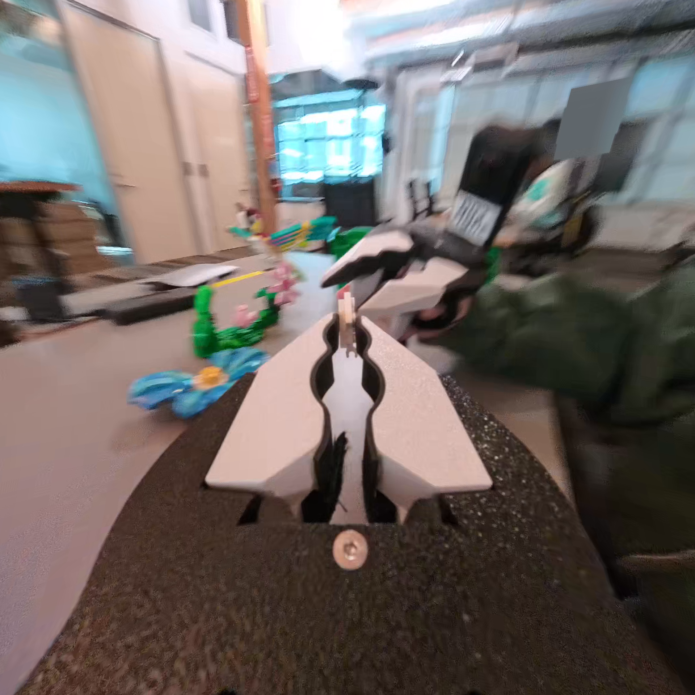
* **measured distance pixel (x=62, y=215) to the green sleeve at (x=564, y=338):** 432.6cm
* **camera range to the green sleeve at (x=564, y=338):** 30.1cm
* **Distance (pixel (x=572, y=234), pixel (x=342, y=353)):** 336.7cm
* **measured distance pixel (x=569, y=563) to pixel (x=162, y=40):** 529.0cm
